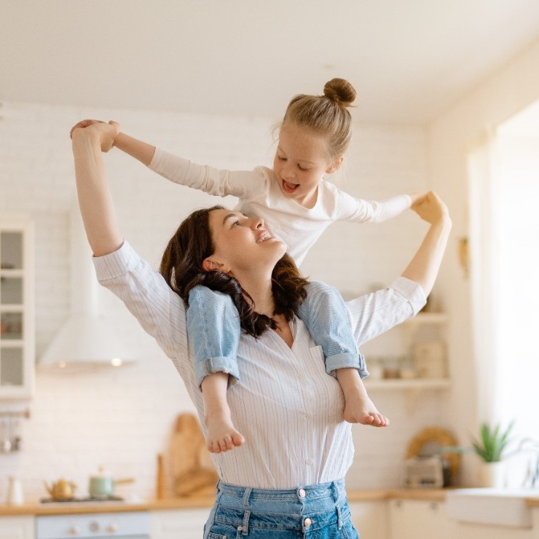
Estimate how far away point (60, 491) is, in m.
5.594
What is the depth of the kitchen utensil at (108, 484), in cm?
566.4
